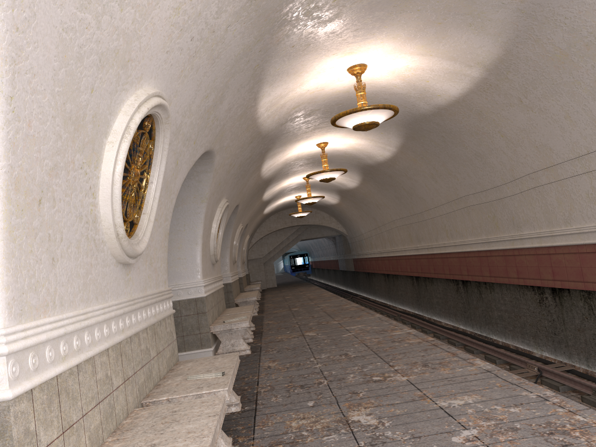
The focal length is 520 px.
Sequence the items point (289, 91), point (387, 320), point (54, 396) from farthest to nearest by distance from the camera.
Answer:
point (387, 320)
point (289, 91)
point (54, 396)

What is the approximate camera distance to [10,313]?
1.99 m

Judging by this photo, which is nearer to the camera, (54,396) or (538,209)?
(54,396)

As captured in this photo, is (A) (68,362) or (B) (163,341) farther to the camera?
(B) (163,341)

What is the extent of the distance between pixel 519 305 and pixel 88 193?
29.7 feet

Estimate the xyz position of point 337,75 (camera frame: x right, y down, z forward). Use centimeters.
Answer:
(60, -223, 781)

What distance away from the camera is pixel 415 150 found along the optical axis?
1139cm

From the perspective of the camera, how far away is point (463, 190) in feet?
36.1

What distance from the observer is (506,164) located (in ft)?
29.0

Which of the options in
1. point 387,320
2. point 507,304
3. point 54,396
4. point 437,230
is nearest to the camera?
point 54,396

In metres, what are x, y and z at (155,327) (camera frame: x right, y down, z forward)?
(-1.20, 0.87, 4.35)

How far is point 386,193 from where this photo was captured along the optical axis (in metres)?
16.0

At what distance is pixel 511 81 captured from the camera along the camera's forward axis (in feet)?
23.0

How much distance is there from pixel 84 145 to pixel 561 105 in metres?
6.14

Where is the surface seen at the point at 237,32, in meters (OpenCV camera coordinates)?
(-0.53, -1.69, 4.56)

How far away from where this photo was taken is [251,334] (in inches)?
379

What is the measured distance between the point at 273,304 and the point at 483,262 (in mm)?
7806

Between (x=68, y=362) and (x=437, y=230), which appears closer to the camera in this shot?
(x=68, y=362)

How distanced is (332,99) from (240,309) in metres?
4.48

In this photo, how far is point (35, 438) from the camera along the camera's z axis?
2048 mm

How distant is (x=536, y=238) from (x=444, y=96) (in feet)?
9.44

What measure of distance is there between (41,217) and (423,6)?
5055 millimetres

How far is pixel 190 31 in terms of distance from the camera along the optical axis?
3.70 metres
